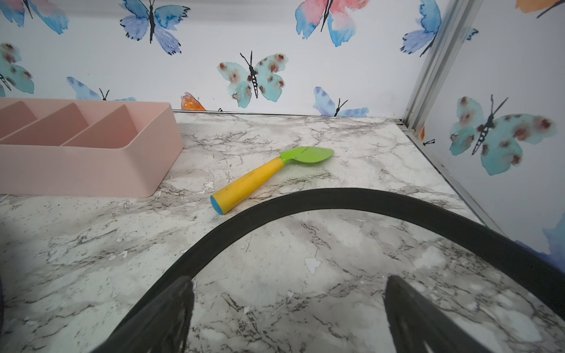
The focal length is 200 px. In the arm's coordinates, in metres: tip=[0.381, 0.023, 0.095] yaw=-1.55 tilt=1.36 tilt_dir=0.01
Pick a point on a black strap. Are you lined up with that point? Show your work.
Black strap: pixel (216, 240)
Where the gripper would land if lowered vertically: (279, 343)
Gap right in the picture ≈ -0.064 m
Gap up in the picture ≈ 0.071 m
Picture right, in the arm's axes = (cos(yaw), sin(yaw)) = (cos(-1.55), sin(-1.55)) = (0.021, -1.000)
Picture up, in the arm's axes = (-sin(yaw), cos(yaw)) = (1.000, 0.021)
Move = gap right × picture right + gap up × picture up = -0.064 × (0.021, -1.000) + 0.071 × (1.000, 0.021) = (0.070, 0.065) m
New position = tip + move = (0.381, 0.023) + (0.070, 0.065) = (0.451, 0.088) m
Distance to move = √(0.070² + 0.065²) = 0.096 m
Lined up (within 0.02 m)? 0.096 ≥ 0.02, so no
